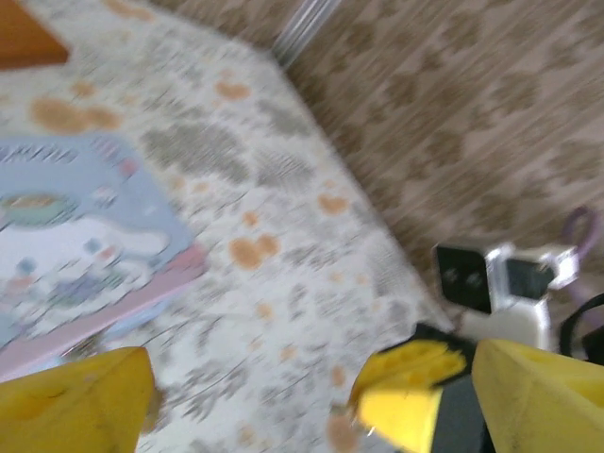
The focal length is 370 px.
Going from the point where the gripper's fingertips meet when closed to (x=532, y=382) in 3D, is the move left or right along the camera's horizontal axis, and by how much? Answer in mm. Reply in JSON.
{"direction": "right", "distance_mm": 42}

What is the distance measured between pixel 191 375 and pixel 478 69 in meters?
0.626

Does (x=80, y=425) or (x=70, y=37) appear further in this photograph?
(x=70, y=37)

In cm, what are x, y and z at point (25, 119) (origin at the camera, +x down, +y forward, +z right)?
(-9.3, 31.6, -24.3)

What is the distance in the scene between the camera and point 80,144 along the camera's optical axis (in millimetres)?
246

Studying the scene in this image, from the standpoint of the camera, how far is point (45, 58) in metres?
0.357

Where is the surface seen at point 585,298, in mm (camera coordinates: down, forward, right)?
(109, 553, 426)

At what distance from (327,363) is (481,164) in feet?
1.439

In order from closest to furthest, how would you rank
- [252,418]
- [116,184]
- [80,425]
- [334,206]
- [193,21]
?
[80,425] → [116,184] → [252,418] → [334,206] → [193,21]

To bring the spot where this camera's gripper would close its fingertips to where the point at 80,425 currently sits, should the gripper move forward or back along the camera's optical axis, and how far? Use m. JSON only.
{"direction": "back", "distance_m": 0.026}

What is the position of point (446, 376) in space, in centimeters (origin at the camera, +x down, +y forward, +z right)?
(7.4, 18.2, 7.1)

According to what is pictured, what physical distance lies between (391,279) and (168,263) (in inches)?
16.29

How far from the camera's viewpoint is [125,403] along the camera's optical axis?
82 mm

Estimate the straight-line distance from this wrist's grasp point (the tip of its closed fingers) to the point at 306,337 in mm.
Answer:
307

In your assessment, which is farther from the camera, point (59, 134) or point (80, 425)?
point (59, 134)

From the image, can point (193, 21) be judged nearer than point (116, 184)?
No

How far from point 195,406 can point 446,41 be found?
2.191 ft

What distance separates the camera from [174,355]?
0.286 metres

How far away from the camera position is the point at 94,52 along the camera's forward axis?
1.394 feet

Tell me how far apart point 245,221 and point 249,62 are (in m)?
0.410

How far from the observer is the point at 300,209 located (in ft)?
1.721

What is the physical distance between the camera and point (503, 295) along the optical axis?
0.206 m

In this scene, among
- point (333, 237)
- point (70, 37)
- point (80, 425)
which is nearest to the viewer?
point (80, 425)

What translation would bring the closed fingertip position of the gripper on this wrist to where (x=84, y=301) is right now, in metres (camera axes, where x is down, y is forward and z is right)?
(0.005, 0.100, -0.119)

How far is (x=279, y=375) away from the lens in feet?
1.118

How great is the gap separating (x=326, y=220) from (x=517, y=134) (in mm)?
341

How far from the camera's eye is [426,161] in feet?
2.218
